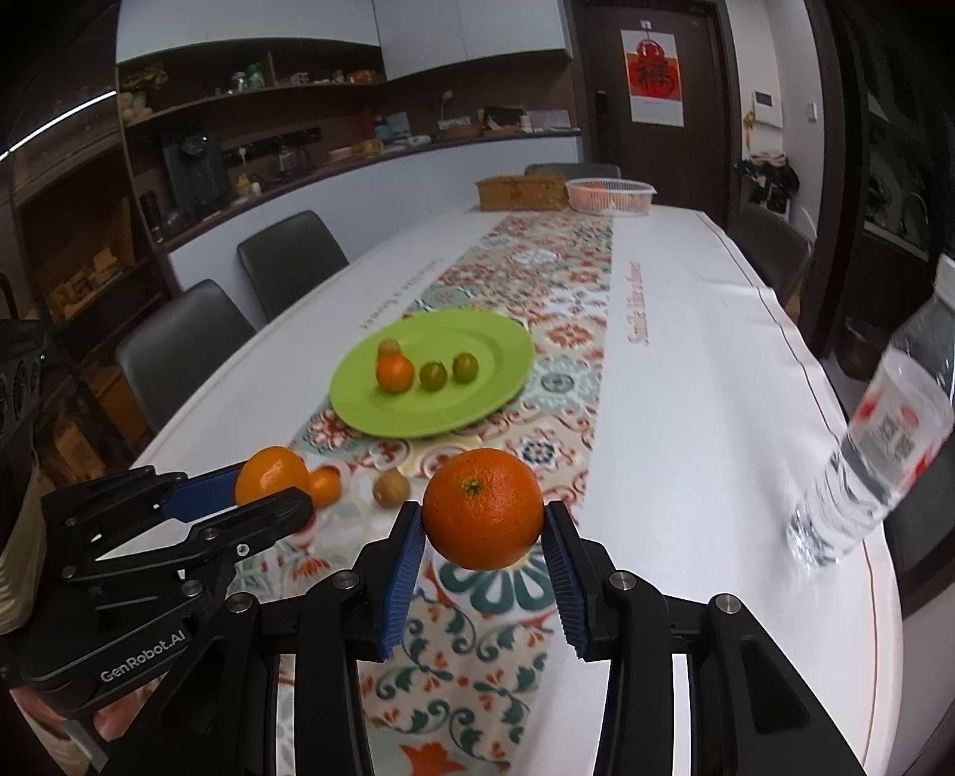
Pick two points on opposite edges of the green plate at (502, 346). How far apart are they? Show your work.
Actual size: about 21.8 cm
Opposite edges: (330, 401), (532, 343)
Size in pixels = sqrt((532 - 330)^2 + (401 - 343)^2) = 210 px
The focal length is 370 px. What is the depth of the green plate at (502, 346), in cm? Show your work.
Distance = focal length * actual size / size in pixels = 370 * 21.8 / 210 = 38.4 cm
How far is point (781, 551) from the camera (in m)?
0.188
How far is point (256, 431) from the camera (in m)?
0.371
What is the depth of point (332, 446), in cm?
33.6
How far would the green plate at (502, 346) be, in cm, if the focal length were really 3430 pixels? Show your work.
Distance = focal length * actual size / size in pixels = 3430 * 21.8 / 210 = 356.1 cm
